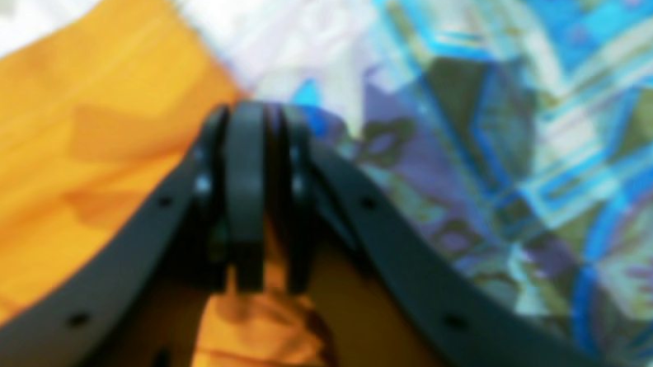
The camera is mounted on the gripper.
The camera is separated from the spot at x=549, y=304 by 0.138m.
The distance from the camera to the spot at x=114, y=257 comes out to 0.067m.
From where the picture was taken, the spot at x=98, y=99 is about 0.119m away.
Seen from the camera, the spot at x=368, y=261 lies at a depth of 0.072m.
From the lens, the spot at x=471, y=182 is about 0.129m away.
The spot at x=490, y=202 appears at a camera distance of 0.131m.
The distance from the camera to the spot at x=458, y=168 comes out to 0.128m.
The actual distance between the spot at x=114, y=257 and the spot at x=549, y=304 is close to 0.120m.
